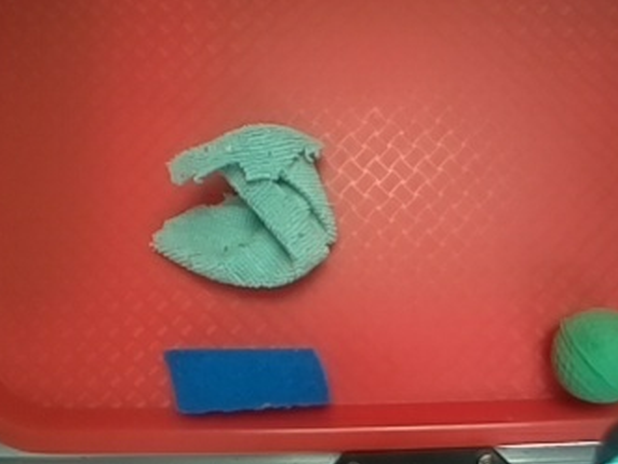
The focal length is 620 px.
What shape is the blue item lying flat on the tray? It is roughly a rectangle.
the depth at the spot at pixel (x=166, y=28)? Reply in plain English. Relative to the camera, the spot at pixel (x=166, y=28) sits at a depth of 342 mm.
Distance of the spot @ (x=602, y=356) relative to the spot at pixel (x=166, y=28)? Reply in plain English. Straight-line distance, the spot at pixel (x=166, y=28) to the spot @ (x=602, y=356): 279 mm.
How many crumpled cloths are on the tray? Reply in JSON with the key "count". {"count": 1}
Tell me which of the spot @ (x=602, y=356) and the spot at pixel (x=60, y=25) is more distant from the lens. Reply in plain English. Between the spot @ (x=602, y=356) and the spot at pixel (x=60, y=25), the more distant from the lens is the spot at pixel (x=60, y=25).
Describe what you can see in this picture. A crumpled, light green cloth lies on a red tray with a crisscross texture. Below it is a flat blue piece near the tray's edge, and a round green object is partly cut off at the right side of the view.
